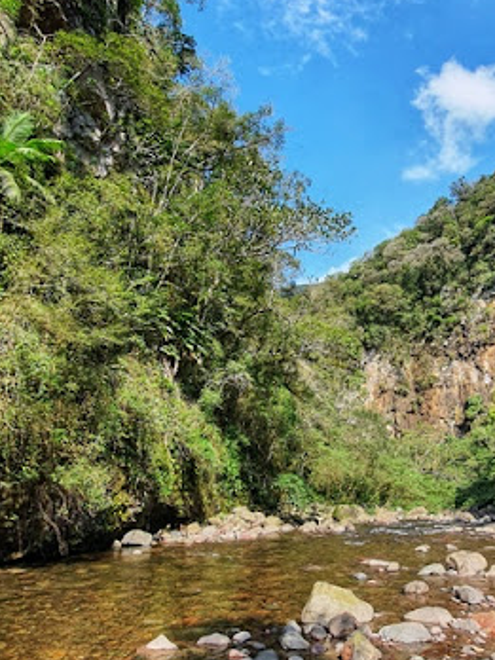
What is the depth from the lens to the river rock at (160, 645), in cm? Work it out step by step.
Edge pixels: (143, 654), (172, 641)
True size parallel to the image plane: about 30.7 cm
Size in the image = sqrt((172 - 143)^2 + (654 - 641)^2) = 32 px
Focal length: about 500 px
Depth = focal length * true size / size in the image = 500 * 30.7 / 32 = 479.7 cm
